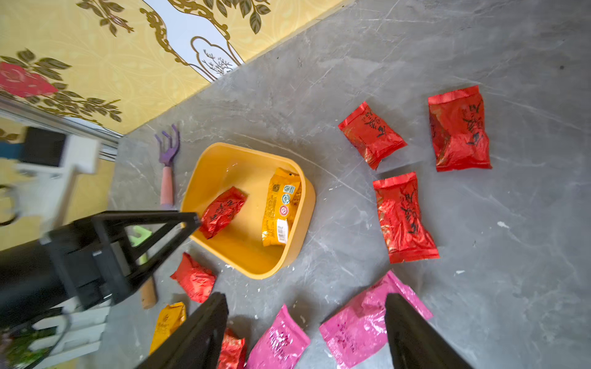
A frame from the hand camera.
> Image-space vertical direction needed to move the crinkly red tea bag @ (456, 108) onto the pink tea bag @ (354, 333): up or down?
down
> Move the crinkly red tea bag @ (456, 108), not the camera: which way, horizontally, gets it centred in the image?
left
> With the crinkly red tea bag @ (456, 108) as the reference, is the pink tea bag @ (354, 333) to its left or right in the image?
left
